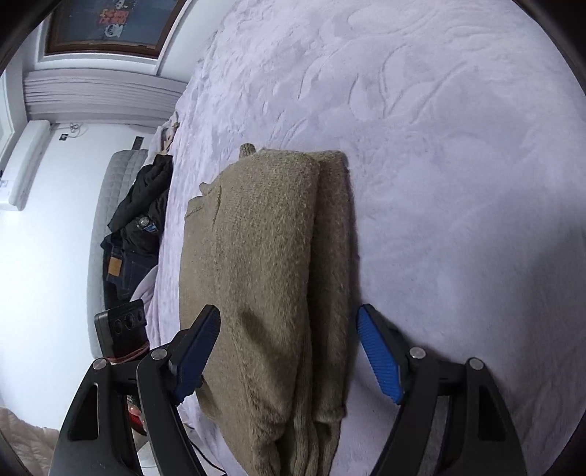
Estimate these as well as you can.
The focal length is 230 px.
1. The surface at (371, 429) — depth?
Approximately 8.0 cm.
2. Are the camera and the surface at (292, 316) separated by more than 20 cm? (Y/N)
N.
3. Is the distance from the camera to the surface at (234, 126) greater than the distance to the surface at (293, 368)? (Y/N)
Y.
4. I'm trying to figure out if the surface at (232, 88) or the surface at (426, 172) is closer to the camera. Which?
The surface at (426, 172).
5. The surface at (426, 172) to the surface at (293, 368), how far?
Approximately 10.6 cm.
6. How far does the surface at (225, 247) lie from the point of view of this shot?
Approximately 13.9 cm.
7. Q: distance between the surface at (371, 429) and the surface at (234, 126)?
Approximately 29.6 cm.
